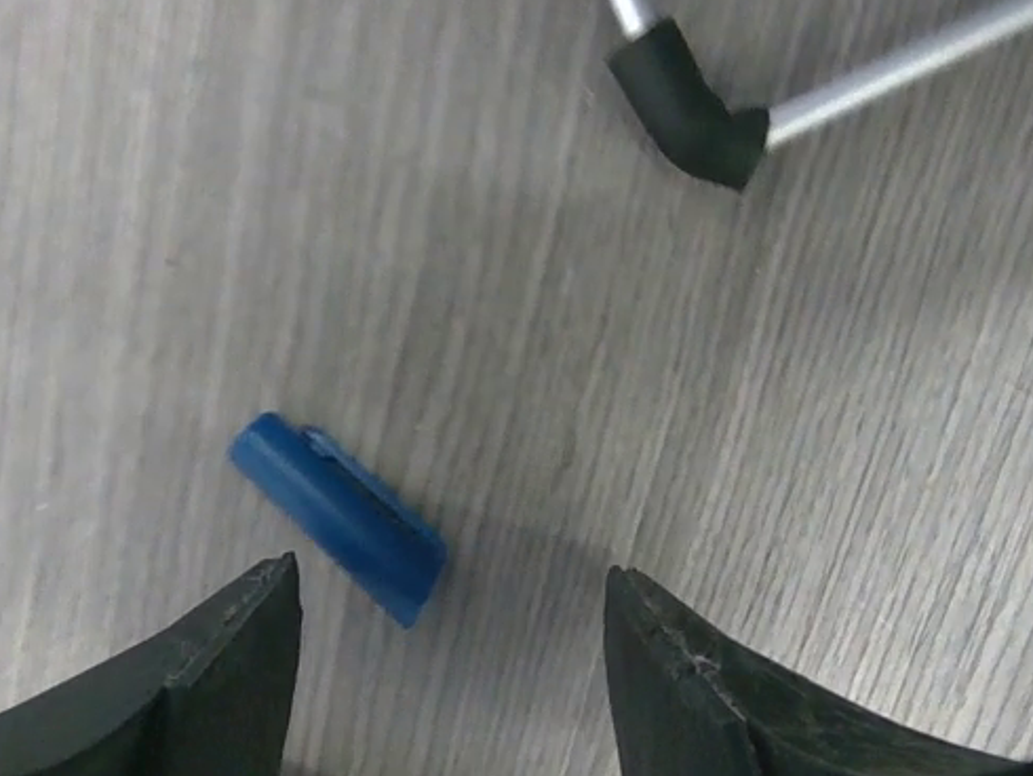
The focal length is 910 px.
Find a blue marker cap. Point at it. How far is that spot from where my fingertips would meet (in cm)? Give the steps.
Where the fingertips would meet: pixel (450, 587), depth ≈ 14.9 cm
Blue marker cap: pixel (296, 462), depth ≈ 14.9 cm
Forward = object depth − fingertip depth = 14.9 − 14.9 = 0.0 cm
Right of the fingertips ≈ -2.5 cm
Down from the fingertips ≈ -2.0 cm
Straight-line distance = √(forward² + right² + down²) = √(0.0² + (-2.5)² + (-2.0)²) = 3.2 cm
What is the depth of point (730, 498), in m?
0.149
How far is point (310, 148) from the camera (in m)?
0.147
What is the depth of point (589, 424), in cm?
15.0
